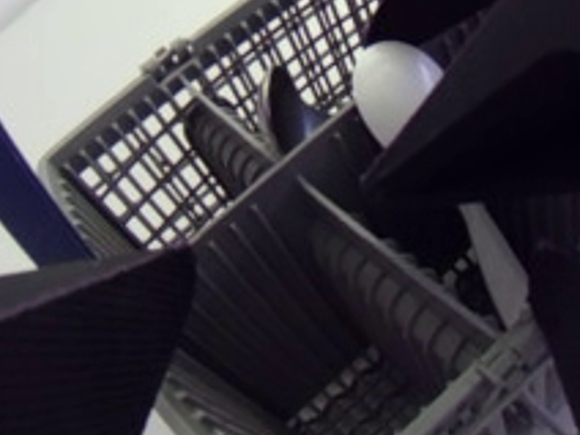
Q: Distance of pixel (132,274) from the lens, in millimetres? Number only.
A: 89
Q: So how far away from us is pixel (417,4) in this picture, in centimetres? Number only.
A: 14.9
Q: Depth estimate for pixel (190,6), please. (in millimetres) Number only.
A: 447
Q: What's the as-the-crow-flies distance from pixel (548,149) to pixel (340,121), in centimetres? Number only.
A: 7.3
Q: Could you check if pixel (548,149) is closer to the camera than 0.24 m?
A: yep
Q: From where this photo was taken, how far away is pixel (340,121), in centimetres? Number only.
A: 16.7
